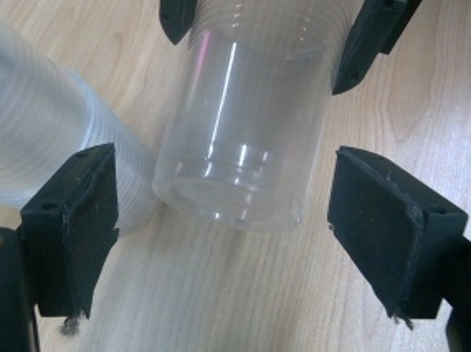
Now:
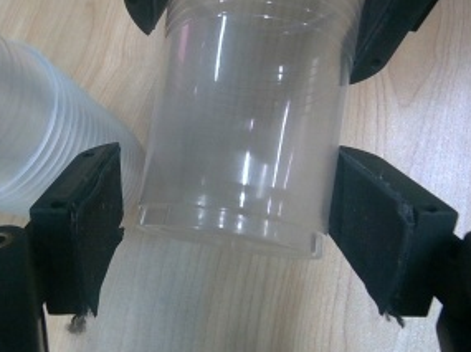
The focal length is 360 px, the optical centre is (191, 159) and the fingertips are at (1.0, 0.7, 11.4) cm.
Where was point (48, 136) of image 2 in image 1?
[83, 146]
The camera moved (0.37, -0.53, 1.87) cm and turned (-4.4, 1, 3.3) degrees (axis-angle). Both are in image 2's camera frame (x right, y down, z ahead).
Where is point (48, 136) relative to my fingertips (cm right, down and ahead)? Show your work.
Same point in image 1: (83, 146)
Lens distortion: small
Without the rotation = (83, 146) rotated by (4.4, -1, -3.3) degrees = (74, 125)
Shift in x = 74 − 48 = 26 px
Pixels from centre = 74 − 191 = -117 px
Depth = (focal length × move right − pixels from centre × move ahead) / shift = (360 × 0.37 − (-117) × 1.87) / 26 = (133.2 − (-218.79)) / 26 = 351.99 / 26 = 13.5 cm
Right of the camera = (x − centre x) × depth / focal length = (48 − 191) × 13.5 / 360 = -5.4 cm
Down from the camera = (y − centre y) × depth / focal length = (136 − 159) × 13.5 / 360 = -0.9 cm
Offset = (right, down, depth) − fingertips = (-5.4, -0.9, 13.5) − (1.0, 0.7, 11.4) = (-6.4, -1.6, 2.1) cm
Would the fingertips close on that exact spot? no
